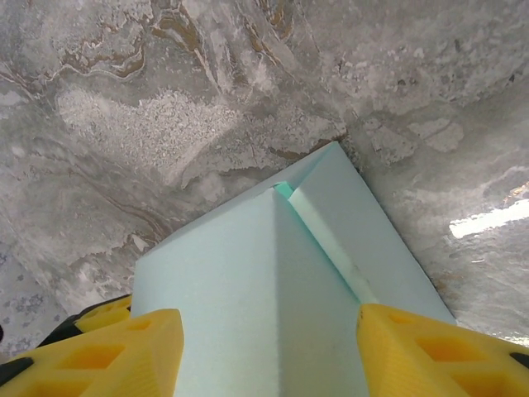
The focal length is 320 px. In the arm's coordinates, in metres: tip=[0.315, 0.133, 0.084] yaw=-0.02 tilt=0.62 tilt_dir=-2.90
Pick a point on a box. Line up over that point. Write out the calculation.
Box: pixel (264, 273)
Where the gripper would land: (283, 302)
Gap right in the picture ≈ -0.009 m
Gap up in the picture ≈ 0.006 m
Picture right, in the arm's axes = (cos(yaw), sin(yaw)) = (cos(-0.02), sin(-0.02)) = (1.000, -0.020)
Picture up, in the arm's axes = (-sin(yaw), cos(yaw)) = (0.020, 1.000)
Move = gap right * picture right + gap up * picture up = -0.009 * (1.000, -0.020) + 0.006 * (0.020, 1.000) = (-0.009, 0.006) m
Target = tip + move = (0.315, 0.133) + (-0.009, 0.006) = (0.306, 0.139) m
Distance to move = sqrt((-0.009)^2 + 0.006^2) = 0.011 m
Lined up already (within 0.02 m)? 0.011 < 0.02, so yes
